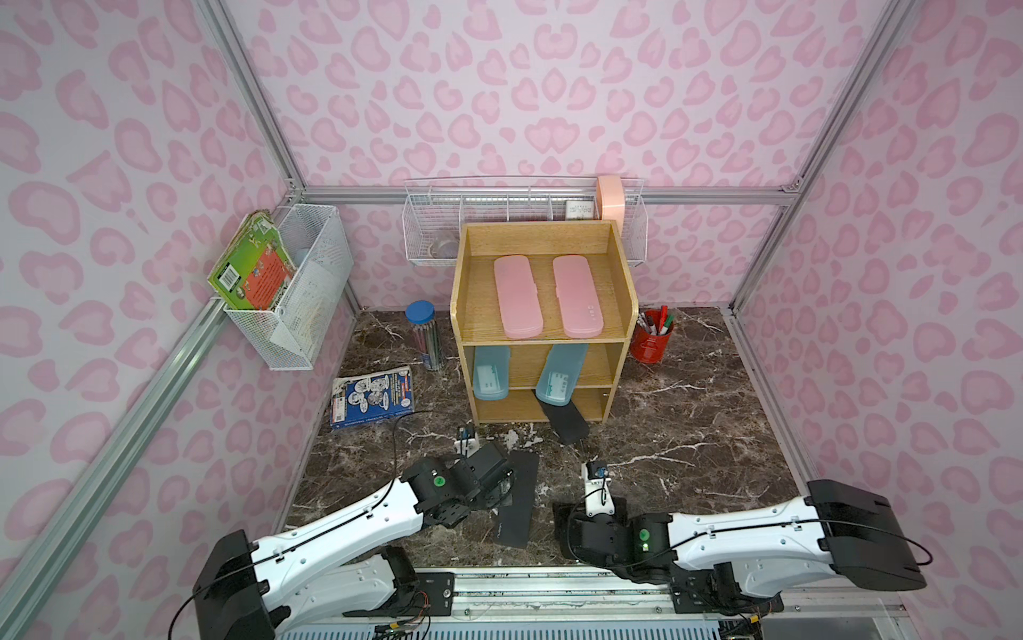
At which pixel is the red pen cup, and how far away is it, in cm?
(650, 335), 103.3 cm
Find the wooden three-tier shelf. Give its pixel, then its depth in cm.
(544, 314), 77.7 cm
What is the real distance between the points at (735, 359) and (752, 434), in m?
0.234
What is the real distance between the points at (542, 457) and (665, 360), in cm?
44.9
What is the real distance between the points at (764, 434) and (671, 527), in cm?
55.9
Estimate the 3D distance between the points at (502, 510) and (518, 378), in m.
0.278
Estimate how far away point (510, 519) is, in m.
0.830
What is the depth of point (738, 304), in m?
1.247
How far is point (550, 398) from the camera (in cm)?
81.5
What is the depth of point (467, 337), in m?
0.743
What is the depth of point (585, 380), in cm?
85.7
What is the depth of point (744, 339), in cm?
119.6
